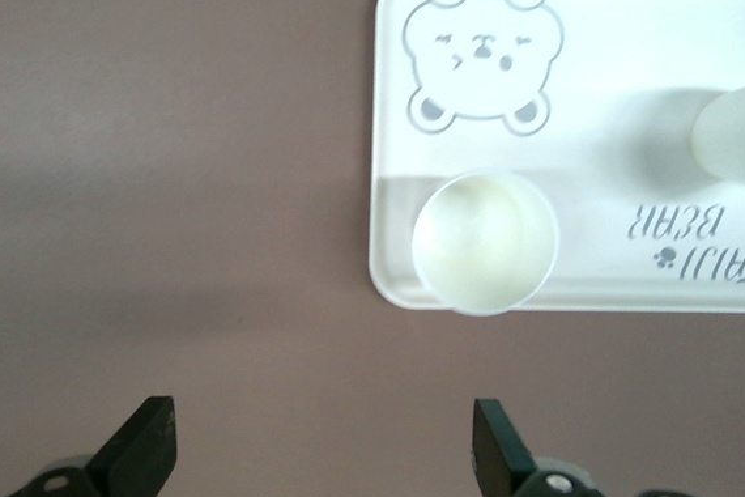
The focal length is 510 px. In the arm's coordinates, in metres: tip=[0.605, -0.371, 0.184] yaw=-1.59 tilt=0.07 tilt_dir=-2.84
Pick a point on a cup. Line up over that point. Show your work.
Cup: pixel (486, 228)
Going straight down, the gripper lands at: (335, 282)
Offset right in the image ~ 0.104 m
Offset up in the image ~ 0.036 m
Image right, in the arm's axes = (cos(yaw), sin(yaw)) = (cos(-1.59), sin(-1.59)) = (-0.019, -1.000)
Image up, in the arm's axes = (-sin(yaw), cos(yaw)) = (1.000, -0.019)
Move = offset right * image right + offset up * image up = 0.104 * (-0.019, -1.000) + 0.036 * (1.000, -0.019) = (0.034, -0.105) m
Goal = tip + move = (0.605, -0.371) + (0.034, -0.105) = (0.639, -0.476) m
Distance to move = sqrt(0.034**2 + (-0.105)**2) = 0.110 m
Lined up before moving (within 0.02 m)? 0.110 >= 0.02, so no
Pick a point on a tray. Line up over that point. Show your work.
Tray: pixel (611, 55)
Going straight down, the gripper lands at: (335, 282)
Offset right in the image ~ 0.183 m
Offset up in the image ~ 0.148 m
Image right, in the arm's axes = (cos(yaw), sin(yaw)) = (cos(-1.59), sin(-1.59)) = (-0.019, -1.000)
Image up, in the arm's axes = (-sin(yaw), cos(yaw)) = (1.000, -0.019)
Move = offset right * image right + offset up * image up = 0.183 * (-0.019, -1.000) + 0.148 * (1.000, -0.019) = (0.145, -0.186) m
Goal = tip + move = (0.605, -0.371) + (0.145, -0.186) = (0.750, -0.557) m
Distance to move = sqrt(0.145**2 + (-0.186)**2) = 0.236 m
Lined up before moving (within 0.02 m)? 0.236 >= 0.02, so no
